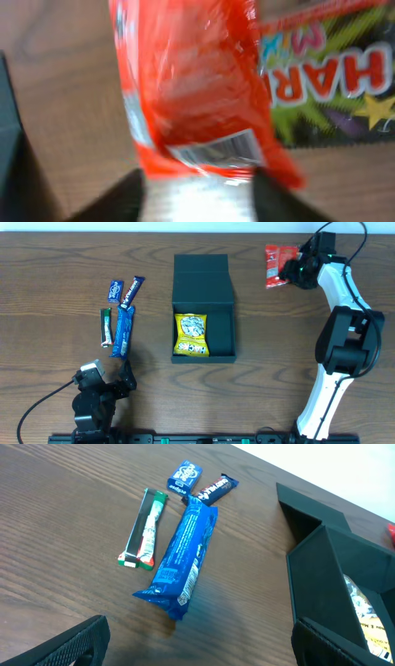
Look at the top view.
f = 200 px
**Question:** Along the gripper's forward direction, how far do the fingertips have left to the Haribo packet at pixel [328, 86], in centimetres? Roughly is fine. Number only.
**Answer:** 3

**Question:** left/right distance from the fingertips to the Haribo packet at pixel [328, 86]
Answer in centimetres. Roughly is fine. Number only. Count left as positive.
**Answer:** -7

